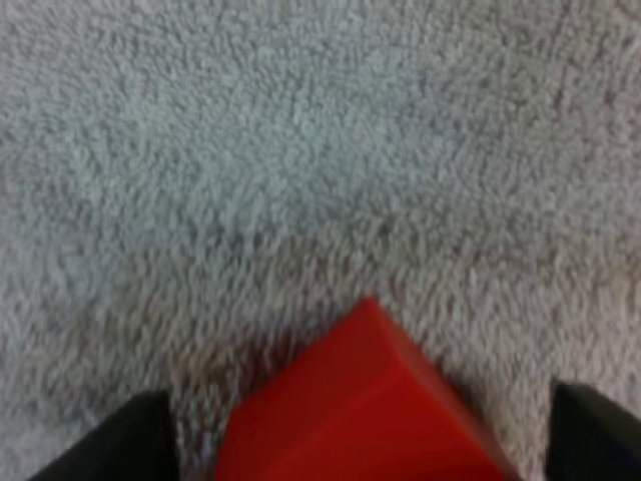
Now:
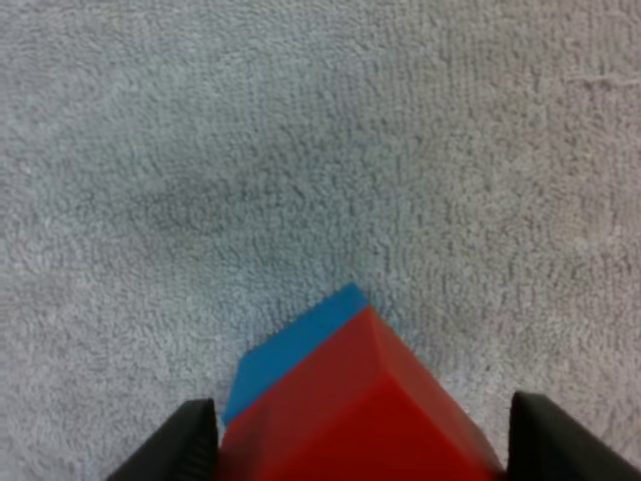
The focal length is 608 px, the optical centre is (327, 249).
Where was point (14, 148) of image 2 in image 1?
out of view
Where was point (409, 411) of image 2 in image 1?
on the gripper
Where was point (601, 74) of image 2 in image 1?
out of view
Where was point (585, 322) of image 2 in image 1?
out of view
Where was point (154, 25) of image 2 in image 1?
out of view
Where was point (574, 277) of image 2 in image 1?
out of view
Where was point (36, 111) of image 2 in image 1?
out of view
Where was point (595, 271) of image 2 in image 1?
out of view
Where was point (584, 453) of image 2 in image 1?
on the gripper
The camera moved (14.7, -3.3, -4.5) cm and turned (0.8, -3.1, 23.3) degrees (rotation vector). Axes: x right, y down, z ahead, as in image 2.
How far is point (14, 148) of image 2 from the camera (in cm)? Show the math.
Match in image 1: out of view, so can't triangulate
Depth by eye ≈ 15.6 cm
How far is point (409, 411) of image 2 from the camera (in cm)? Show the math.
Match in image 1: it moves with the camera, so can't triangulate
Depth by eye ≈ 9.8 cm
